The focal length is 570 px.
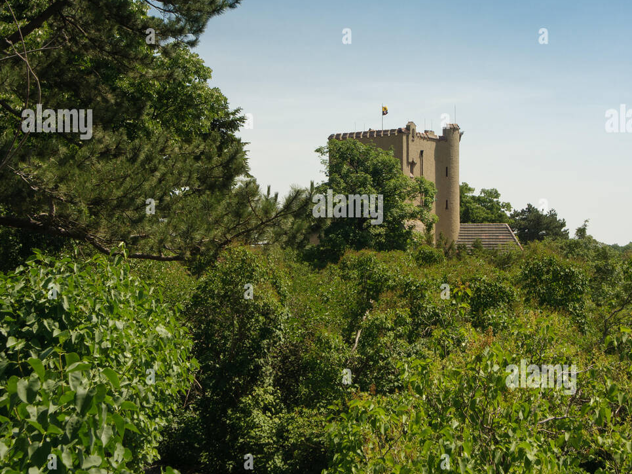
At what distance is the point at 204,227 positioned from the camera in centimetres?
1141

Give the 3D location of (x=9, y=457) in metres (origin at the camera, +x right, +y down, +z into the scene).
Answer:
(-1.54, 1.11, 2.94)

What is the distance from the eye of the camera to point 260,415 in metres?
10.7

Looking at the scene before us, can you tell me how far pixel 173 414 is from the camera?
36.5ft

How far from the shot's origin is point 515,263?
19.9 meters

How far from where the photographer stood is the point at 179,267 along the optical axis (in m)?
17.0

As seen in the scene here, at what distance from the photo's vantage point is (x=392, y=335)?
11373mm

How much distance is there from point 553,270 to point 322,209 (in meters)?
7.95

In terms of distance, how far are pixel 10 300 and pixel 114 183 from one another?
583 centimetres

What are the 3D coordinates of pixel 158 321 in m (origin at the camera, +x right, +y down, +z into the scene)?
(-1.76, 0.95, 6.49)

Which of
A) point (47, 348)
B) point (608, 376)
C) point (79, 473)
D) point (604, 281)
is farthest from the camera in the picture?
point (604, 281)

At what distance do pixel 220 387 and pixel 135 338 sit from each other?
609 centimetres

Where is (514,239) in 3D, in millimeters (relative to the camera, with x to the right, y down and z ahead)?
(15450, 182, 43256)

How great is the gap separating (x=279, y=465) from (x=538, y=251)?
11669mm

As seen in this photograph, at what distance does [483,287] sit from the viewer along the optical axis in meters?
14.6

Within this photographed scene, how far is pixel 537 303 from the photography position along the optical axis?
15.2 metres

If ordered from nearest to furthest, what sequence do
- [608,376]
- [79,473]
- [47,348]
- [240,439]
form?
[79,473]
[47,348]
[608,376]
[240,439]

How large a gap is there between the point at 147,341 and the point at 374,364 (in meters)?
6.17

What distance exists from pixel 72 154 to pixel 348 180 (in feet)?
78.7

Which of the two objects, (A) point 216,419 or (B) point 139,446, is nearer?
(B) point 139,446

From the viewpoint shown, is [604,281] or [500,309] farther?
[604,281]

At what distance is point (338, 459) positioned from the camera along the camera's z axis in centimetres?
554

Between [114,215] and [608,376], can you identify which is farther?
[114,215]
